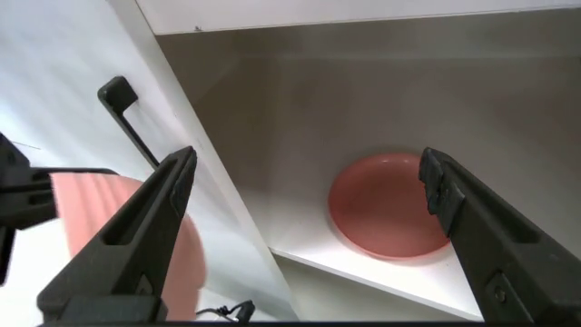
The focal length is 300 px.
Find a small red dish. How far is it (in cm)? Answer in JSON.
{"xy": [382, 218], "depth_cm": 36.2}
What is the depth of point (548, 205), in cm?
33.1
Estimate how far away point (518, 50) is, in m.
0.495
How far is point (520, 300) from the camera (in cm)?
6.8
